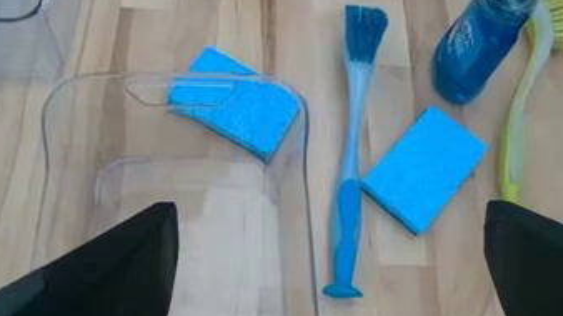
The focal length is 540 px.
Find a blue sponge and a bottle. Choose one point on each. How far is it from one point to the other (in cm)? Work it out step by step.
Blue sponge: at (428, 162), depth ≈ 45.4 cm
Bottle: at (477, 42), depth ≈ 43.8 cm
Offset in the image plane ≈ 10.5 cm
Depth offset = 45.4 − 43.8 = 1.6 cm
Distance = √(offset in the image plane² + depth offset²) = √(10.5² + 1.6²) = 10.6 cm
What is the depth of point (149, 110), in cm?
46.2
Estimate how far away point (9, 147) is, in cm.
43.2
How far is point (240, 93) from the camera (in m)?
0.46
